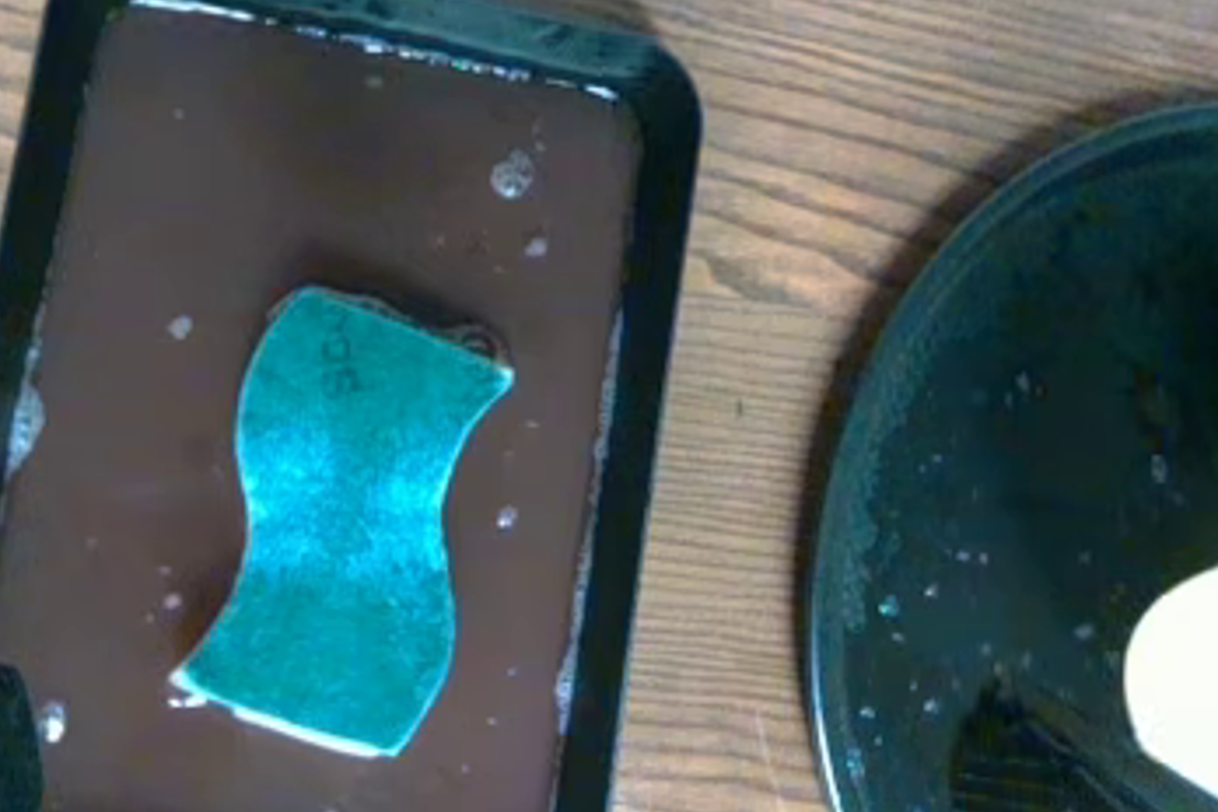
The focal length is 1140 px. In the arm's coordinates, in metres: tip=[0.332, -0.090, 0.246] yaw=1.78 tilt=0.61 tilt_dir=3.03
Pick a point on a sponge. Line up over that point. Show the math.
Sponge: at (344, 516)
Spot straight below the gripper: (308, 545)
Gap right in the picture: about 0.010 m
Gap up in the picture: about 0.008 m
Picture right, in the arm's axes = (cos(yaw), sin(yaw)) = (cos(1.78), sin(1.78)) = (-0.208, 0.978)
Picture up, in the arm's axes = (-sin(yaw), cos(yaw)) = (-0.978, -0.208)
Move = gap right * picture right + gap up * picture up = 0.010 * (-0.208, 0.978) + 0.008 * (-0.978, -0.208) = (-0.010, 0.008) m
New position = tip + move = (0.332, -0.090) + (-0.010, 0.008) = (0.322, -0.082) m
Distance to move = sqrt((-0.010)^2 + 0.008^2) = 0.013 m
Already lined up (within 0.02 m)? 0.013 < 0.02, so yes
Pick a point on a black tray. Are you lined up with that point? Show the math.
Black tray: at (950, 505)
Spot straight below the gripper: (308, 545)
Gap right in the picture: about 0.213 m
Gap up in the picture: about 0.012 m
Picture right, in the arm's axes = (cos(yaw), sin(yaw)) = (cos(1.78), sin(1.78)) = (-0.208, 0.978)
Picture up, in the arm's axes = (-sin(yaw), cos(yaw)) = (-0.978, -0.208)
Move = gap right * picture right + gap up * picture up = 0.213 * (-0.208, 0.978) + 0.012 * (-0.978, -0.208) = (-0.056, 0.206) m
New position = tip + move = (0.332, -0.090) + (-0.056, 0.206) = (0.276, 0.116) m
Distance to move = sqrt((-0.056)^2 + 0.206^2) = 0.213 m
Lined up (within 0.02 m)? 0.213 >= 0.02, so no
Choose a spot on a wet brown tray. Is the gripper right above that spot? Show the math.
Wet brown tray: at (127, 225)
Spot straight below the gripper: (308, 545)
Gap right in the picture: about -0.055 m
Gap up in the picture: about 0.092 m
Picture right, in the arm's axes = (cos(yaw), sin(yaw)) = (cos(1.78), sin(1.78)) = (-0.208, 0.978)
Picture up, in the arm's axes = (-sin(yaw), cos(yaw)) = (-0.978, -0.208)
Move = gap right * picture right + gap up * picture up = -0.055 * (-0.208, 0.978) + 0.092 * (-0.978, -0.208) = (-0.079, -0.073) m
New position = tip + move = (0.332, -0.090) + (-0.079, -0.073) = (0.253, -0.163) m
Distance to move = sqrt((-0.079)^2 + (-0.073)^2) = 0.108 m
Lined up (within 0.02 m)? 0.108 >= 0.02, so no
